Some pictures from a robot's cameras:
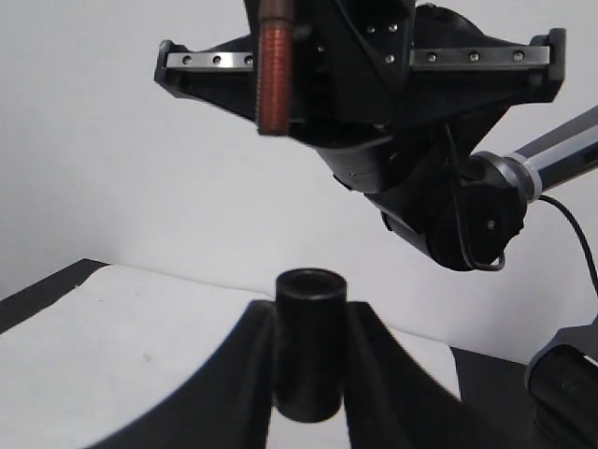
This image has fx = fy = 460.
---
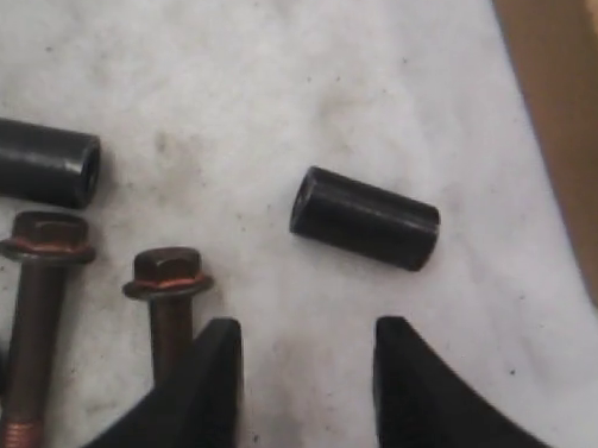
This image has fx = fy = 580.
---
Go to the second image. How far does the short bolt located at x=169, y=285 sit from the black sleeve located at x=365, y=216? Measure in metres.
0.047 metres

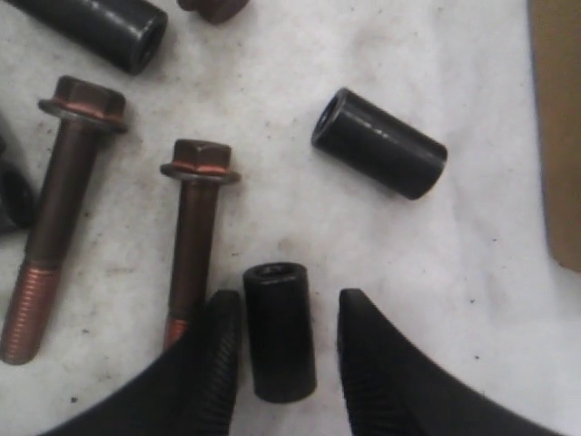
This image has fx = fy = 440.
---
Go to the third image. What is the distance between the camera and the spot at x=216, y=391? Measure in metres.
0.081 metres

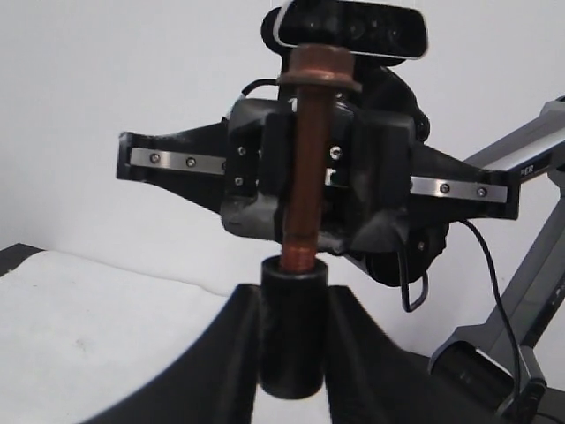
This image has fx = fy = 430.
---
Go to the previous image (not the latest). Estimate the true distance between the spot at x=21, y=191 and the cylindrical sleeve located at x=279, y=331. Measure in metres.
0.072 metres

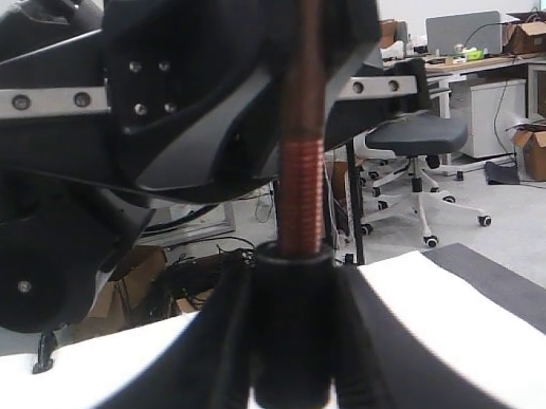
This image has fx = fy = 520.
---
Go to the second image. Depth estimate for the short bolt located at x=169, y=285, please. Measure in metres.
0.131 metres

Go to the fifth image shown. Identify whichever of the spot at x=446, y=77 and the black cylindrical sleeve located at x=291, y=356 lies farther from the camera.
The spot at x=446, y=77

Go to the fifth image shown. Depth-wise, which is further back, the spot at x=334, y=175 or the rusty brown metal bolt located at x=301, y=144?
The spot at x=334, y=175

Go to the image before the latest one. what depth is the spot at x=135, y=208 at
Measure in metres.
0.744 metres

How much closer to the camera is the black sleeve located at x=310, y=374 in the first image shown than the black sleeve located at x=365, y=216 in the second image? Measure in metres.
0.032 metres

